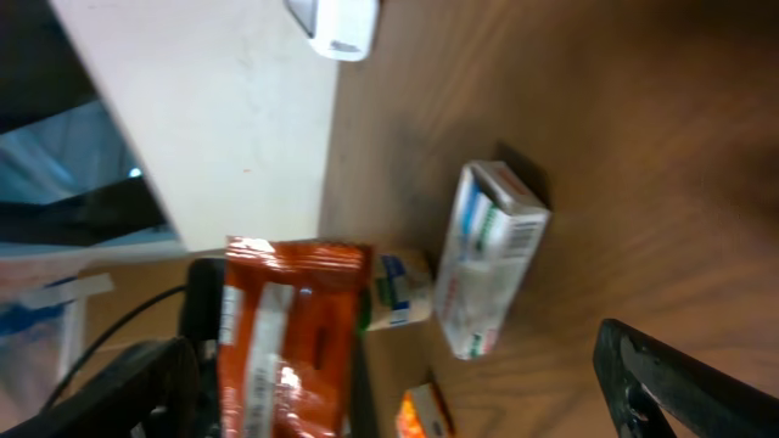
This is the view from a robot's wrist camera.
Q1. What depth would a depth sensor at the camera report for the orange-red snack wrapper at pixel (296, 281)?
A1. The orange-red snack wrapper is at a depth of 136 mm.

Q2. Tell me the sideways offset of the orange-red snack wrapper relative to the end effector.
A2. Measured sideways from the fingers, the position of the orange-red snack wrapper is 31 mm to the left.

